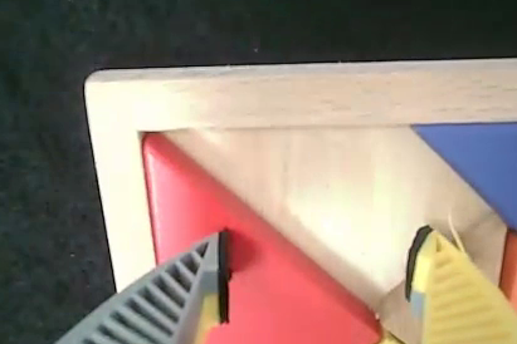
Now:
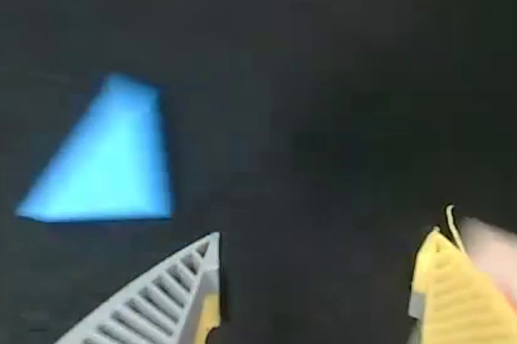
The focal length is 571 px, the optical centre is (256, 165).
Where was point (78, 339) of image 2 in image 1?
on the gripper
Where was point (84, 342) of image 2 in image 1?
on the gripper
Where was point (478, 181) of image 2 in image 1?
[59, 4]
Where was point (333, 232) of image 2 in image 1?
out of view
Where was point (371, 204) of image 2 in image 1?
out of view
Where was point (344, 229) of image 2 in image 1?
out of view
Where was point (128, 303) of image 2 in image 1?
on the gripper
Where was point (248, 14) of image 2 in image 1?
out of view
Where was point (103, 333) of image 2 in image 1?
on the gripper
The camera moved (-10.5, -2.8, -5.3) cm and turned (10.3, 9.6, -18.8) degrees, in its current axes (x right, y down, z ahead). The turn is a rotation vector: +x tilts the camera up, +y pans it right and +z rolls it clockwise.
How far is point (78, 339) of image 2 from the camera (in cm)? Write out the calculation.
In image 1: it moves with the camera, so can't triangulate
Depth ≈ 9.2 cm
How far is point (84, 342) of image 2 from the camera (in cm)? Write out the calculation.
In image 1: it moves with the camera, so can't triangulate
Depth ≈ 9.3 cm
